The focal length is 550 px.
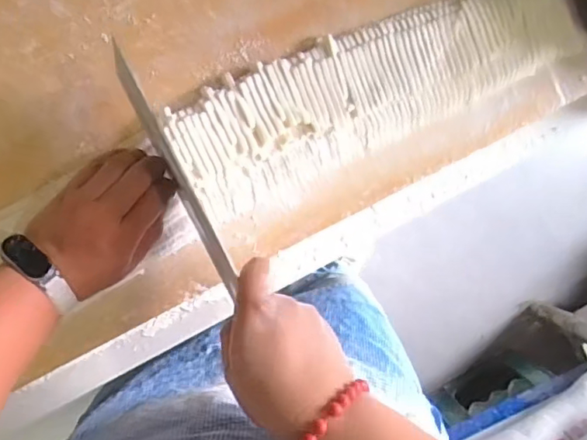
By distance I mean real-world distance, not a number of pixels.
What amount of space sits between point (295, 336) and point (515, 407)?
3.224 ft

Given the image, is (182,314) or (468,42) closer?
(468,42)

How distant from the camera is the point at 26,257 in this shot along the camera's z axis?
1.328ft

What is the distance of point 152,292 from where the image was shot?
0.498 m

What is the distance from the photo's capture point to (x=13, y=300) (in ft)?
1.270

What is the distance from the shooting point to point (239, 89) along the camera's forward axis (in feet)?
1.541

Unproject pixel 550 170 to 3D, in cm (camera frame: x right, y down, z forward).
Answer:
(63.6, -12.4, 136.4)

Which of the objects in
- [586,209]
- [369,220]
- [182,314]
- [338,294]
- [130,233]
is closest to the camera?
[130,233]

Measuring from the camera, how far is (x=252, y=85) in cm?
47.0

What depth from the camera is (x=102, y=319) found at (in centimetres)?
49.3

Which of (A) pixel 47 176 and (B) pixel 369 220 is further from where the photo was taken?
(B) pixel 369 220

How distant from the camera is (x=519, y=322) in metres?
1.442

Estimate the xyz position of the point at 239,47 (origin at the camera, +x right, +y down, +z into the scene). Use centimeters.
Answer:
(-4.8, -15.4, 48.4)

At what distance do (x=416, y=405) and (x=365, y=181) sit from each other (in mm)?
259

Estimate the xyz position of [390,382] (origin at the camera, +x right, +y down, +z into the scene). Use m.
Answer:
(0.103, 0.172, 0.591)

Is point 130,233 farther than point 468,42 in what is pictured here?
No

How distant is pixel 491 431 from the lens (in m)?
1.101

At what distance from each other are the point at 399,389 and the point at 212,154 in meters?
0.324

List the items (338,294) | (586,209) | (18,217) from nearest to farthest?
(18,217)
(338,294)
(586,209)

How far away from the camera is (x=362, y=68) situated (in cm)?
47.9

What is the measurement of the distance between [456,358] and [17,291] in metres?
1.280

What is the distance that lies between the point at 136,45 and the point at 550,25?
14.96 inches

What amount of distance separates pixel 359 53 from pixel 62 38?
0.259 m
